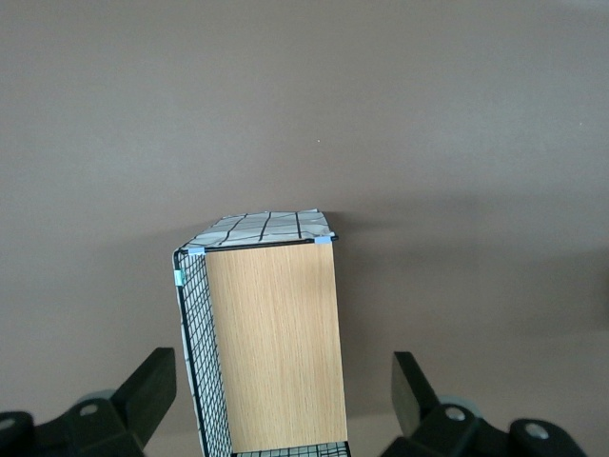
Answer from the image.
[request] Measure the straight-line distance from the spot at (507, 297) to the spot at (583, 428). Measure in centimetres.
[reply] My estimate is 28.2 centimetres.
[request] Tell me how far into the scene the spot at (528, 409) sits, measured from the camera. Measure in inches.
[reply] About 24.7 inches from the camera.
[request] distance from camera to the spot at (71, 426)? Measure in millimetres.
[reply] It's about 93 millimetres away.
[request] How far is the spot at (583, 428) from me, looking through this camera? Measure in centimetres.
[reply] The depth is 63.2 centimetres.
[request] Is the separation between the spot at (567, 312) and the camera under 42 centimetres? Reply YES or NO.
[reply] NO
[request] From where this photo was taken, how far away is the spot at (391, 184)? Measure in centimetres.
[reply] 55.4 centimetres from the camera.
